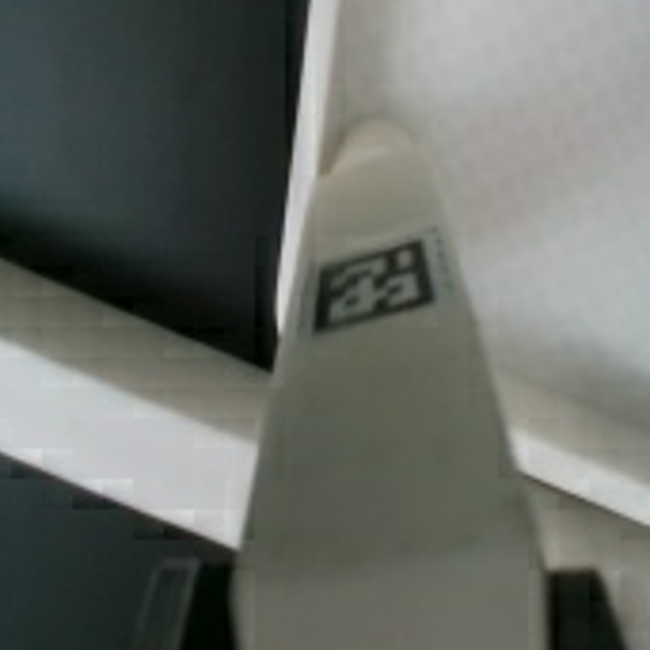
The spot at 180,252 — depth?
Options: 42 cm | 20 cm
20 cm

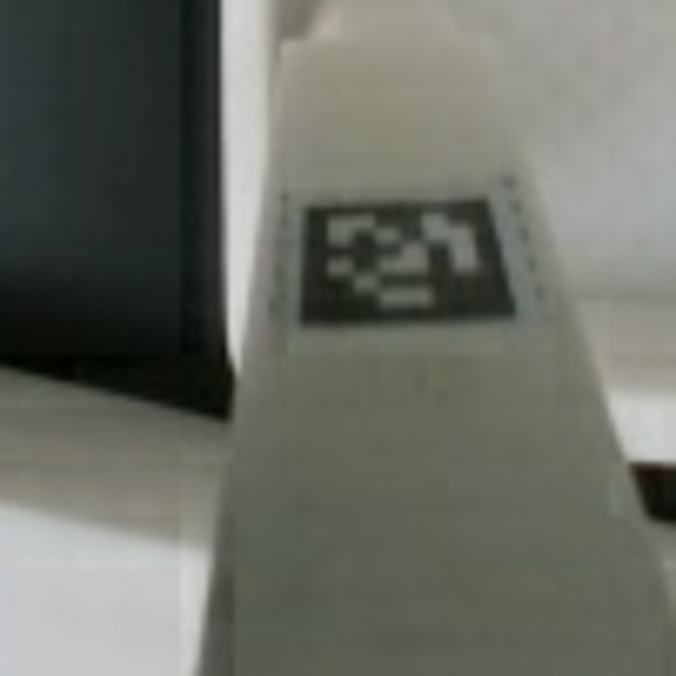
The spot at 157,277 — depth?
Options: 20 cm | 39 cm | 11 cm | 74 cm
20 cm

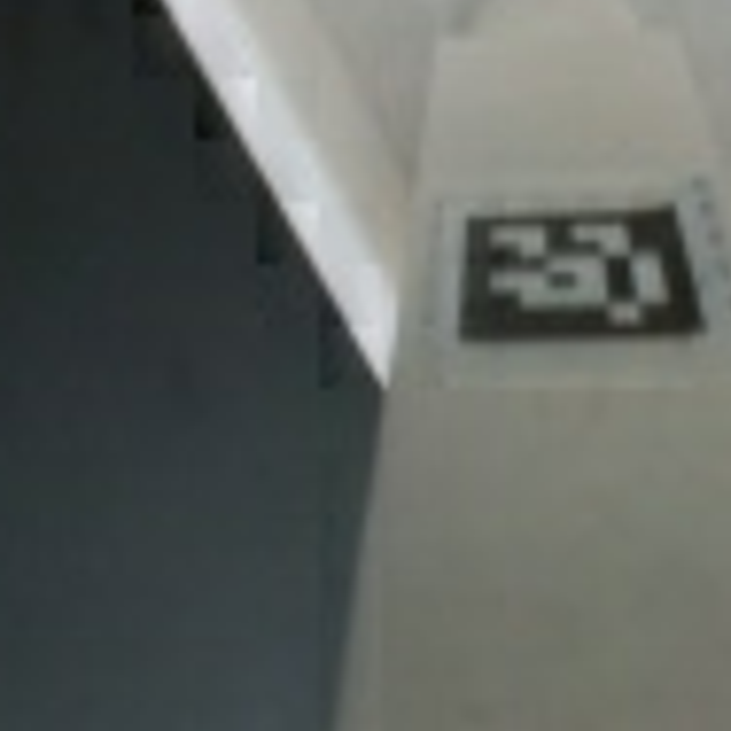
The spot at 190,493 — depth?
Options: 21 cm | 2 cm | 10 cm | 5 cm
21 cm

